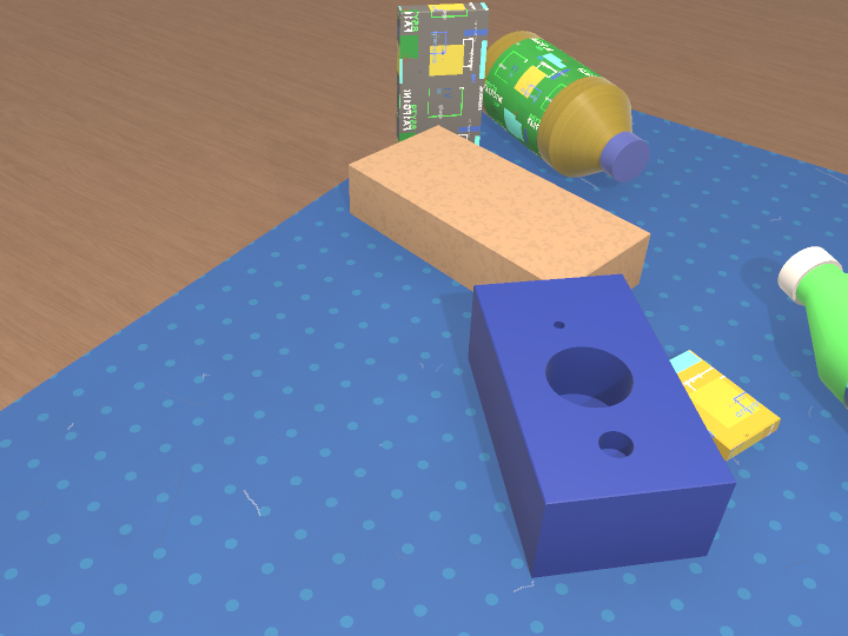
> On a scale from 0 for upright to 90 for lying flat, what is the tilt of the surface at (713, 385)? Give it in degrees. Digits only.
90
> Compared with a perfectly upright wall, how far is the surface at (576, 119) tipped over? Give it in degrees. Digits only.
32
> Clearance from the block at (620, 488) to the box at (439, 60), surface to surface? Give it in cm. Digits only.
21.7
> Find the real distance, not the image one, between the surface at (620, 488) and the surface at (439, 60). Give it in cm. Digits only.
35.0
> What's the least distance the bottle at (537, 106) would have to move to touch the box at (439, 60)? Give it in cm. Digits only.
1.0
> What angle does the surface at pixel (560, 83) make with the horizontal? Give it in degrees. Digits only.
27
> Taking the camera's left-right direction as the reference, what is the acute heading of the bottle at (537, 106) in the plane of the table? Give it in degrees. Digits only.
62
